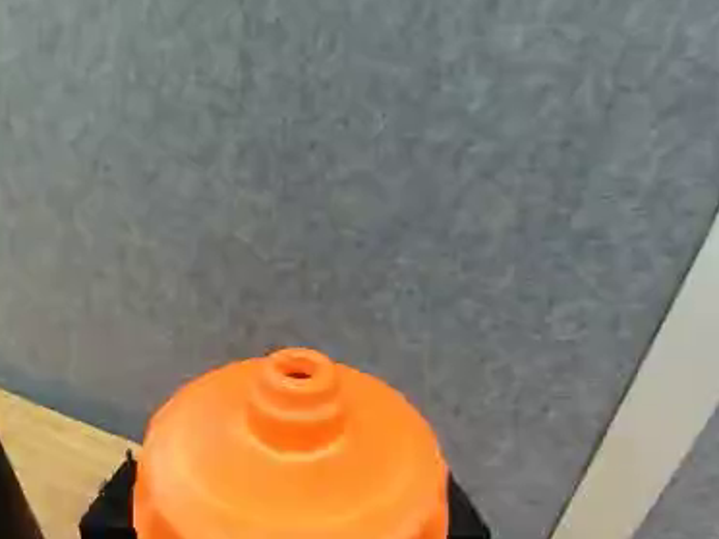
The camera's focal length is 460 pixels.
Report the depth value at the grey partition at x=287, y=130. 29.1 centimetres.
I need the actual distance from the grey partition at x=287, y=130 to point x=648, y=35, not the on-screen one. 17.2 centimetres.
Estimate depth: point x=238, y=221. 32.0 centimetres.
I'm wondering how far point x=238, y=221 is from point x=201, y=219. 3.0 centimetres.
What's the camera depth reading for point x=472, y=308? 29.1 centimetres.
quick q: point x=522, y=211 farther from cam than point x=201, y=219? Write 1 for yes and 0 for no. 0
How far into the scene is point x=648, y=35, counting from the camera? 23.2 centimetres.
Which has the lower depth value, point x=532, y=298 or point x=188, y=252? Point x=532, y=298.
